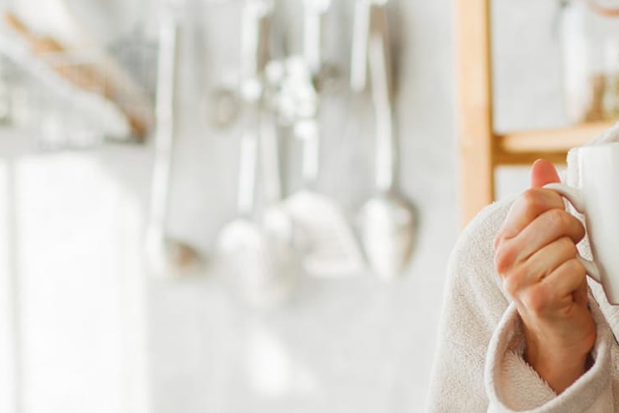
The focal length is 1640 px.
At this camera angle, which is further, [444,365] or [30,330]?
[30,330]

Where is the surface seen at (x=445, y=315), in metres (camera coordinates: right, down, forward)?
(0.11, 0.09, 1.37)

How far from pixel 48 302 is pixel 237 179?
52 cm

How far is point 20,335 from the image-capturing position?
354 centimetres

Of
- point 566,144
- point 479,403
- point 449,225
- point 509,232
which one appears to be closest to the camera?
point 509,232

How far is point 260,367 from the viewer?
330 cm

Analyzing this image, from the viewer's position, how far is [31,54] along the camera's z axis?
3.32 metres

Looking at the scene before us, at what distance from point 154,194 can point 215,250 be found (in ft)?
0.57

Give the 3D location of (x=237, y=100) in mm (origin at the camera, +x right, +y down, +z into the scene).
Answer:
(-143, -212, 3297)

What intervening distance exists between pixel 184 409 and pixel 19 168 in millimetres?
634

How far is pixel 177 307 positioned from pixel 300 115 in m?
0.51

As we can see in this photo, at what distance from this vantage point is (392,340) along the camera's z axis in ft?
10.4

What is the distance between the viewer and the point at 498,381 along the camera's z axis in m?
1.11

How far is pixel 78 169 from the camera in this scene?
348 centimetres

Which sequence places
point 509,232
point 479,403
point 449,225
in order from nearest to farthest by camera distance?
point 509,232 < point 479,403 < point 449,225

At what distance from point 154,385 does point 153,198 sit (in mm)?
387

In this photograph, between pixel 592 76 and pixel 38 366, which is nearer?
pixel 592 76

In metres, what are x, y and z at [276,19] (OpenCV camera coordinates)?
(-0.06, -0.37, 3.28)

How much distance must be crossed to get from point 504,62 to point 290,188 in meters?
0.73

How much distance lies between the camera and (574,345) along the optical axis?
112 centimetres

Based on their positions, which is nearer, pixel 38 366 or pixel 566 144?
pixel 566 144

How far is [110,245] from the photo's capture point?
3449 millimetres

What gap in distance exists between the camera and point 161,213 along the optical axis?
3.33 metres
